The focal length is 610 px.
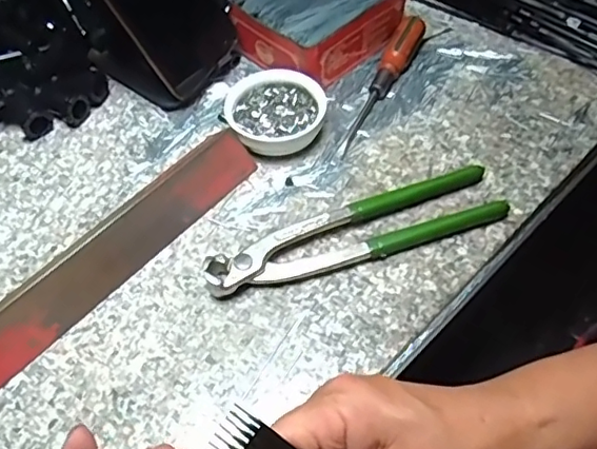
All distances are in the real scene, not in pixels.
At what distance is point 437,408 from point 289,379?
11.2cm

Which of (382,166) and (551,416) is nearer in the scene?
(551,416)

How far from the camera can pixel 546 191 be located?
0.43m

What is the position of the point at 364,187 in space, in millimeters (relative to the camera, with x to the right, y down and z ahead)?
(46, -26, 437)

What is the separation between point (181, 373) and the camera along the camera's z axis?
14.01 inches

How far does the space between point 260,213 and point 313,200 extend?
0.124ft

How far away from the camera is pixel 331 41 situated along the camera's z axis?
470 millimetres

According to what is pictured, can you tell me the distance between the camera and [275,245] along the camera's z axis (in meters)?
0.39

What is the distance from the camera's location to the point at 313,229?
0.40m

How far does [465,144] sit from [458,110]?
0.04 metres

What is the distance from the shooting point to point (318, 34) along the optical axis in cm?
48.4

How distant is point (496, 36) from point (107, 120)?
13.07 inches

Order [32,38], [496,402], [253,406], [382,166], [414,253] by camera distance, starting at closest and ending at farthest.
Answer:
1. [496,402]
2. [253,406]
3. [414,253]
4. [382,166]
5. [32,38]

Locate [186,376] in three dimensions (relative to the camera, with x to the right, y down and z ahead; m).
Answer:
(-0.065, 0.089, 0.355)

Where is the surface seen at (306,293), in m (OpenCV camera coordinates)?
(0.005, 0.043, 0.385)

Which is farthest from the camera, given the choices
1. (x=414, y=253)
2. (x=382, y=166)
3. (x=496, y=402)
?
(x=382, y=166)

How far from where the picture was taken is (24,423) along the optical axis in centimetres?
34.0

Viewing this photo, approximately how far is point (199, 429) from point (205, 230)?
0.443 ft

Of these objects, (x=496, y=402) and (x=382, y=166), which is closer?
(x=496, y=402)

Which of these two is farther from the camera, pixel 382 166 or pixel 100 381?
pixel 382 166

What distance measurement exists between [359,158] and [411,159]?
3.7cm

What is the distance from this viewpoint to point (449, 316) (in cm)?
38.1

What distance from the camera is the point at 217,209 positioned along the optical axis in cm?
42.7
